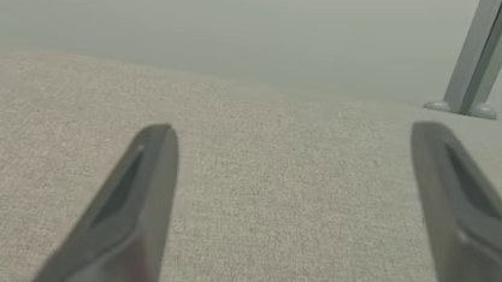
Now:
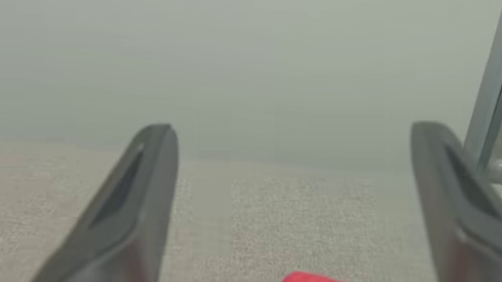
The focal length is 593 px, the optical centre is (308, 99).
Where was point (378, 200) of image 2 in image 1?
[364, 120]
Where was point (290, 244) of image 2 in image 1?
[273, 153]
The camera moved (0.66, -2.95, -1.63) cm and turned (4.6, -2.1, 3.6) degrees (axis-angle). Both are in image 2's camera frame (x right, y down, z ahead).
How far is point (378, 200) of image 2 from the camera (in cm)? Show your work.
Match in image 1: (364, 120)
Lens distortion: small
Without the rotation = (364, 120) rotated by (-4.6, 2.1, -3.6) degrees = (389, 164)
Parallax in y = 164 - 200 = -36 px
Pixels from centre = 164 - 99 = 65 px
Depth = (focal length · move down - pixels from centre · move ahead) / parallax = (593 · (-2.95) - 65 · (-1.63)) / (-36) = (-1749.35 - (-105.95)) / (-36) = -1643.4 / (-36) = 45.7 cm
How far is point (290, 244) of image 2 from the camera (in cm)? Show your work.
Match in image 1: (273, 153)
Lens distortion: small
Without the rotation = (273, 153) rotated by (-4.6, 2.1, -3.6) degrees = (300, 203)
Parallax in y = 203 - 244 = -41 px
Pixels from centre = 203 - 99 = 104 px
Depth = (focal length · move down - pixels from centre · move ahead) / parallax = (593 · (-2.95) - 104 · (-1.63)) / (-41) = (-1749.35 - (-169.52)) / (-41) = -1579.83 / (-41) = 38.5 cm
